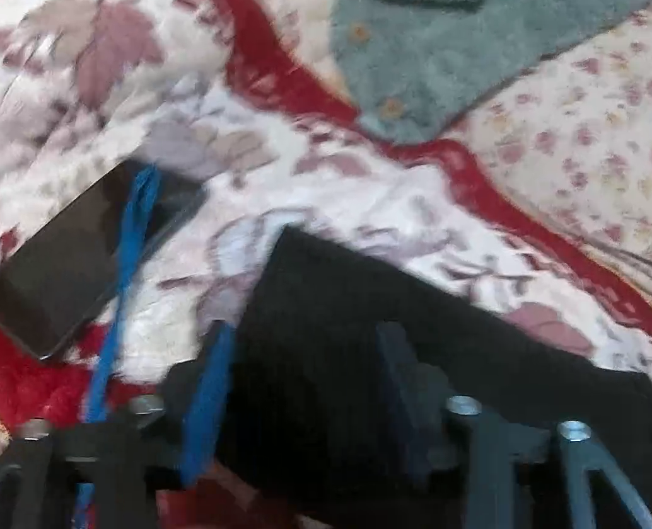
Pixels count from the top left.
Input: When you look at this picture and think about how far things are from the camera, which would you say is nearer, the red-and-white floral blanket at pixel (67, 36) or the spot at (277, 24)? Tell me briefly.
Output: The red-and-white floral blanket at pixel (67, 36), it seems.
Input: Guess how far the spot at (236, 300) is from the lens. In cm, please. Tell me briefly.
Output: 21.0cm from the camera.
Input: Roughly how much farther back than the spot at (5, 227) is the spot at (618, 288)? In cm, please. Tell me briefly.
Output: Something like 19.9cm.
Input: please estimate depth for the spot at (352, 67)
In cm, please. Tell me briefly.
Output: About 47.2cm.
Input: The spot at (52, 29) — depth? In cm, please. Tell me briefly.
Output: Approximately 23.4cm.
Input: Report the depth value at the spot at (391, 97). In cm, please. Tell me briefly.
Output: I'd say 46.0cm.
